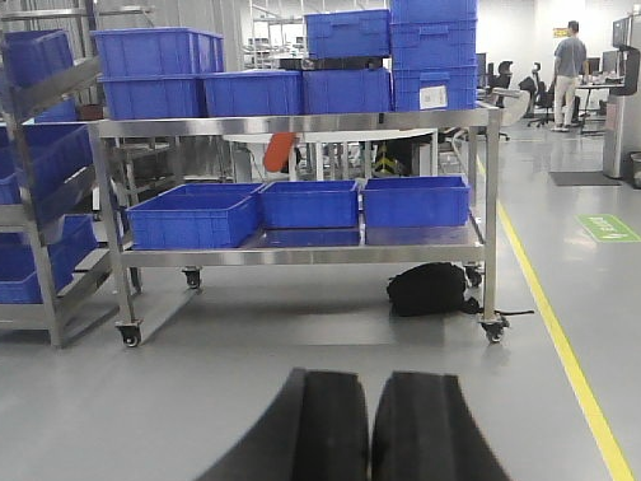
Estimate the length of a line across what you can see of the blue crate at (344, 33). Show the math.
Physical size: about 29.1 cm
Edges: (306, 35), (387, 32)
Size in the image = sqrt((387 - 306)^2 + (35 - 32)^2) = 81 px
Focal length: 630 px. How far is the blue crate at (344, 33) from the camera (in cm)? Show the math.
Depth = focal length * physical size / size in the image = 630 * 29.1 / 81 = 226.3 cm
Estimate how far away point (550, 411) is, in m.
1.866
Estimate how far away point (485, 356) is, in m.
2.219
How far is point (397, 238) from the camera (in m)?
2.405
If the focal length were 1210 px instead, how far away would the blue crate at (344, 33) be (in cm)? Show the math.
Depth = focal length * physical size / size in the image = 1210 * 29.1 / 81 = 434.7 cm
